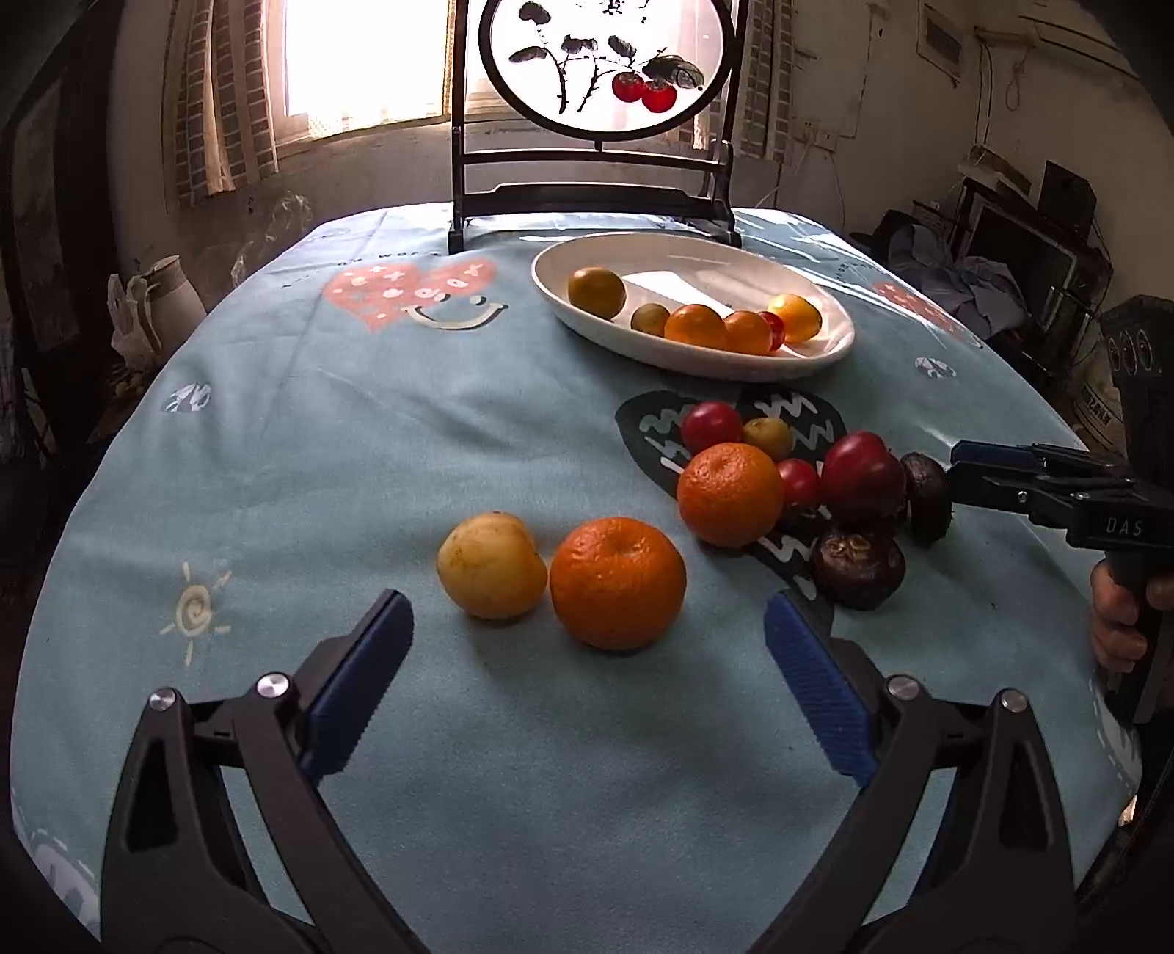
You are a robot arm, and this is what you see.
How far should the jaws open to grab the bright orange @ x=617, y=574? The real-world width of the bright orange @ x=617, y=574 is close to 1.7 inches.
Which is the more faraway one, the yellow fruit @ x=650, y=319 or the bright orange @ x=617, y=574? When the yellow fruit @ x=650, y=319 and the bright orange @ x=617, y=574 are compared by camera distance, the farther is the yellow fruit.
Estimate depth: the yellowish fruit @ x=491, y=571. In camera coordinates, the yellowish fruit @ x=491, y=571 has a depth of 5.4 inches.
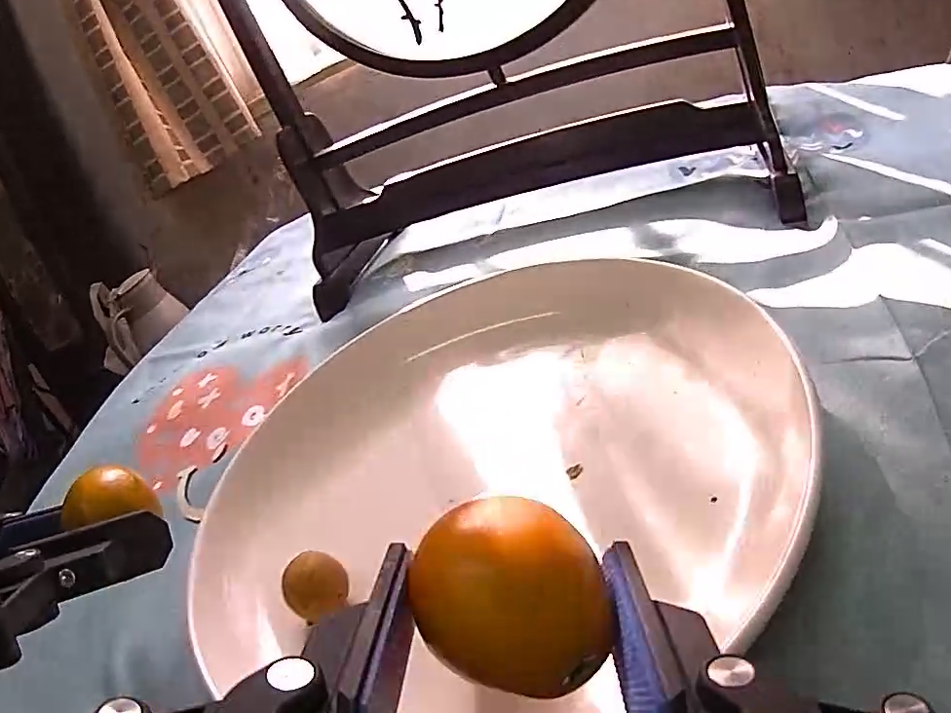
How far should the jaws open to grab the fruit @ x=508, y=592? The real-world width of the fruit @ x=508, y=592 is close to 1.4 inches.
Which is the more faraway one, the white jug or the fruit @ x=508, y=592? When the white jug and the fruit @ x=508, y=592 are compared by camera distance, the farther is the white jug.
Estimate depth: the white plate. In camera coordinates, the white plate has a depth of 10.0 inches.
